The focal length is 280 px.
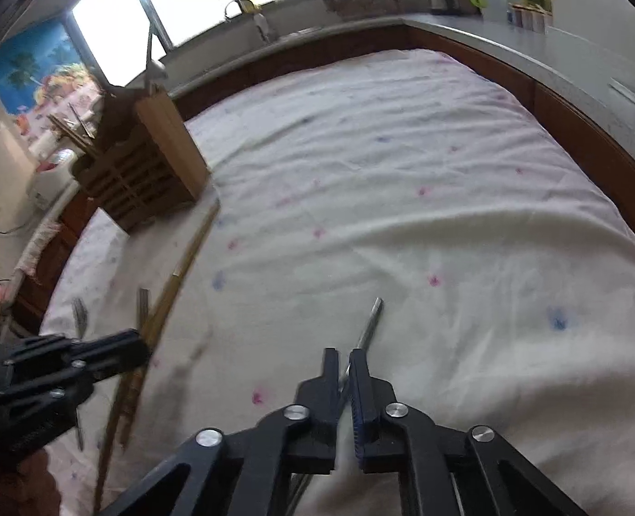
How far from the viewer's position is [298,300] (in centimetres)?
17.2

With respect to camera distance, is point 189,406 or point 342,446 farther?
point 189,406

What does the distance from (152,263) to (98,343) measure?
14.8cm

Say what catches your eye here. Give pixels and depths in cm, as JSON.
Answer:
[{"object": "metal chopstick", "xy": [371, 321], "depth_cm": 14.7}]

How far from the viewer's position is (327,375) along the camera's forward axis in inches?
4.03

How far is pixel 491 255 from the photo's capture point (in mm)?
146

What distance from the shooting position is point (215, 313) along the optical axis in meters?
0.189

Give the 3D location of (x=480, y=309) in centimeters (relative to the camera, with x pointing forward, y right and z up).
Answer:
(12.9, 8.6, -2.6)

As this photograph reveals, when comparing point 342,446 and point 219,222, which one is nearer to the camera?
point 342,446

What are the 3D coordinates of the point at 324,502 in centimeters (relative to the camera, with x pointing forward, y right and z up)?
(9.4, 0.1, -11.3)

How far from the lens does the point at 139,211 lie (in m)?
0.310

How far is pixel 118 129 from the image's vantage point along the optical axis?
0.836 feet

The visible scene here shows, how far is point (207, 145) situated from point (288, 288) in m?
0.354

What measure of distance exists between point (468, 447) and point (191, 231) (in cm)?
28.1

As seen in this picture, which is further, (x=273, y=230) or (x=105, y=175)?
(x=105, y=175)

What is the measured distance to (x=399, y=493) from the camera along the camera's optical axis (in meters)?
0.087

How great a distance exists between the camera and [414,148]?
233 mm

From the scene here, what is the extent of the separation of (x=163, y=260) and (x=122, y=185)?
0.411 ft
